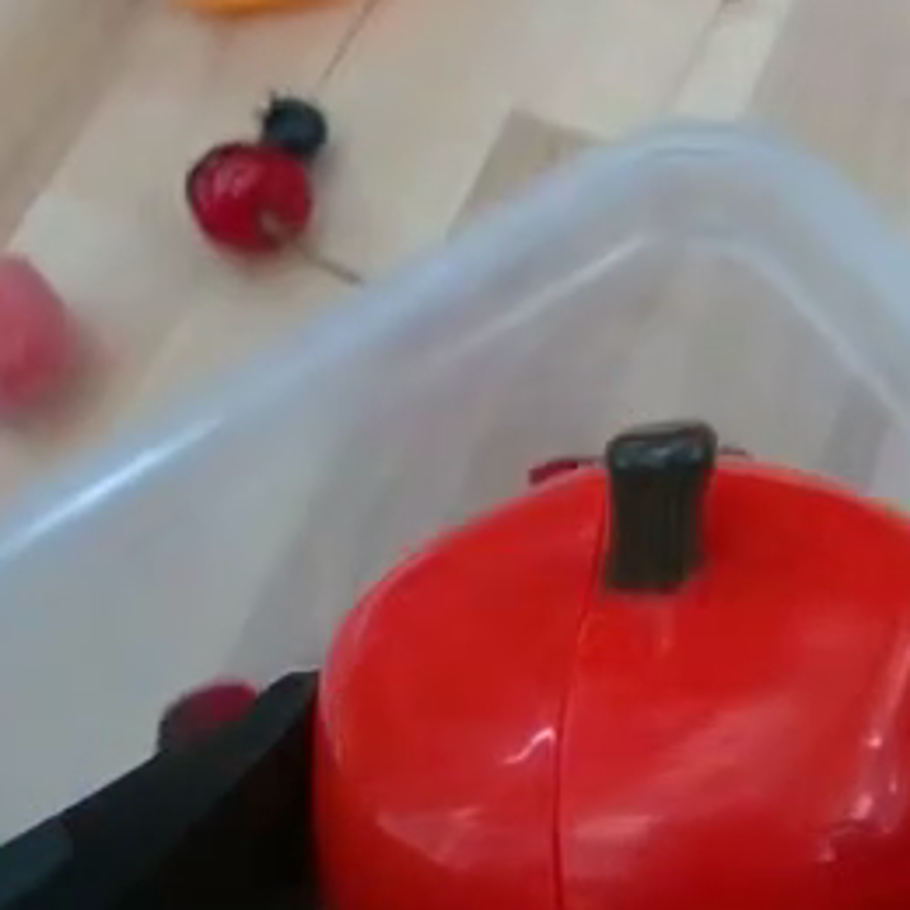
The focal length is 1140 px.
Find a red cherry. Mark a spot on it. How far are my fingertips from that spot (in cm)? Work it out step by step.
Where the fingertips would meet: pixel (638, 720), depth ≈ 11.0 cm
Red cherry: pixel (246, 180), depth ≈ 22.2 cm
Forward = object depth − fingertip depth = 22.2 − 11.0 = 11.2 cm
Right of the fingertips ≈ -6.6 cm
Down from the fingertips ≈ -8.6 cm
Total distance = √(forward² + right² + down²) = √(11.2² + (-6.6)² + (-8.6)²) = 15.6 cm
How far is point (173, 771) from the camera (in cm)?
8.2
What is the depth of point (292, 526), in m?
0.217
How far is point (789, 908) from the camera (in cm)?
7.6
